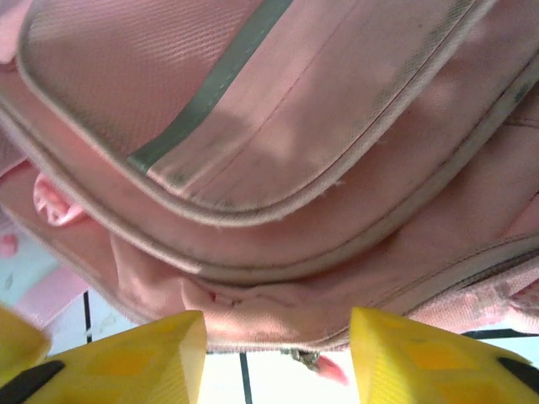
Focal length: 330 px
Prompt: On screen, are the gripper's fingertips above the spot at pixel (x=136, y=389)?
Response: Yes.

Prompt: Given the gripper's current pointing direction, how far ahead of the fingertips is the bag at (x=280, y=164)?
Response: 3.8 centimetres.

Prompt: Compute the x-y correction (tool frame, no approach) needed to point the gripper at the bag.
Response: Right 0.1 centimetres, then up 3.5 centimetres.

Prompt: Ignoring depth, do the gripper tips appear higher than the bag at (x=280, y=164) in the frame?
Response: No.

